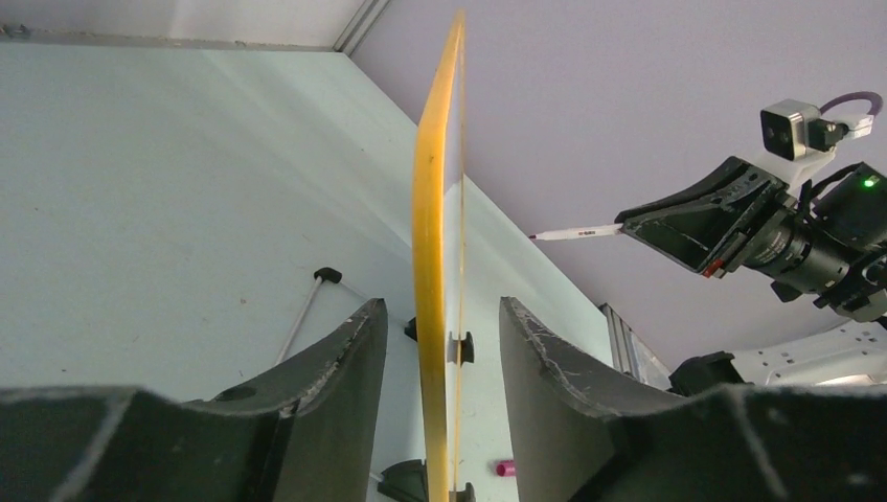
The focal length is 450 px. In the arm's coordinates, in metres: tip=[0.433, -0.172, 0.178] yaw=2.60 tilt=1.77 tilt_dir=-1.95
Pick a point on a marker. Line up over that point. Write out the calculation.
Marker: pixel (601, 230)
Spot straight below the gripper: below the picture
Gap right in the picture ~ 0.197 m
Gap up in the picture ~ 0.249 m
Picture right, in the arm's axes = (cos(yaw), sin(yaw)) = (cos(2.60), sin(2.60)) = (-0.857, 0.516)
Picture up, in the arm's axes = (-sin(yaw), cos(yaw)) = (-0.516, -0.857)
Move = gap right * picture right + gap up * picture up = 0.197 * (-0.857, 0.516) + 0.249 * (-0.516, -0.857) = (-0.297, -0.112) m
New position = tip + move = (0.433, -0.172) + (-0.297, -0.112) = (0.136, -0.284) m
Length of the move = sqrt((-0.297)**2 + (-0.112)**2) = 0.317 m
Lined up already (within 0.02 m)? 0.317 >= 0.02, so no
